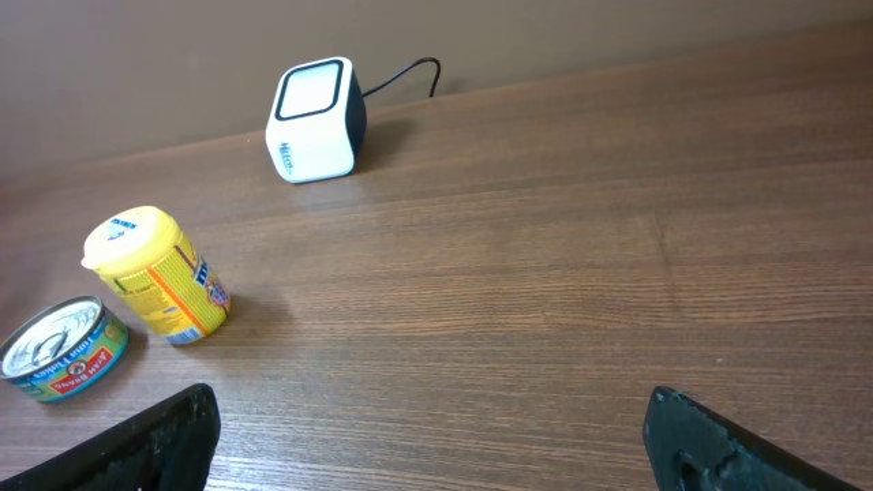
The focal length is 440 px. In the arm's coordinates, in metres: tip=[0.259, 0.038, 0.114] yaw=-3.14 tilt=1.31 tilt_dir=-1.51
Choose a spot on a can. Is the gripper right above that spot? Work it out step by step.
Can: at (62, 349)
Spot straight below the gripper: below the image
Offset right in the image ~ -0.288 m
Offset up in the image ~ 0.134 m
Image right, in the arm's axes = (cos(yaw), sin(yaw)) = (cos(-3.14), sin(-3.14)) = (-1.000, -0.002)
Image up, in the arm's axes = (-sin(yaw), cos(yaw)) = (0.002, -1.000)
Move = offset right * image right + offset up * image up = -0.288 * (-1.000, -0.002) + 0.134 * (0.002, -1.000) = (0.288, -0.133) m
New position = tip + move = (0.259, 0.038) + (0.288, -0.133) = (0.547, -0.095) m
Distance to move = sqrt(0.288**2 + (-0.133)**2) = 0.317 m
Lined up (within 0.02 m)? 0.317 >= 0.02, so no
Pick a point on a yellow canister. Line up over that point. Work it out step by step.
Yellow canister: at (143, 258)
Spot straight below the gripper: below the image
Offset right in the image ~ -0.199 m
Offset up in the image ~ 0.154 m
Image right, in the arm's axes = (cos(yaw), sin(yaw)) = (cos(-3.14), sin(-3.14)) = (-1.000, -0.002)
Image up, in the arm's axes = (-sin(yaw), cos(yaw)) = (0.002, -1.000)
Move = offset right * image right + offset up * image up = -0.199 * (-1.000, -0.002) + 0.154 * (0.002, -1.000) = (0.199, -0.154) m
New position = tip + move = (0.259, 0.038) + (0.199, -0.154) = (0.458, -0.116) m
Distance to move = sqrt(0.199**2 + (-0.154)**2) = 0.252 m
Lined up already (within 0.02 m)? 0.252 >= 0.02, so no
